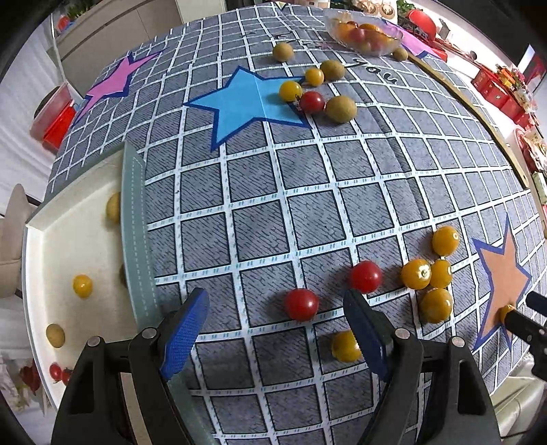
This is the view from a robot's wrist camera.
Picture a shutter sliding up over the image from the bottom. Which gets covered first: the red tomato seen at (302, 304) or the blue star?
1. the red tomato
2. the blue star
Answer: 1.
If the two objects were actually the same size, which would look bigger in the image, the red tomato seen at (302, 304) or the blue star?
1. the red tomato
2. the blue star
Answer: 1.
Tearing strips off a print of this image starting at its bottom, which of the blue star or the red tomato seen at (302, 304) is torn away first?
1. the red tomato
2. the blue star
Answer: 1.
Which of the red tomato seen at (302, 304) or the blue star would a ball rolled straight from the camera at constant speed take longer to hit, if aimed at each in turn?
1. the red tomato
2. the blue star
Answer: 2.
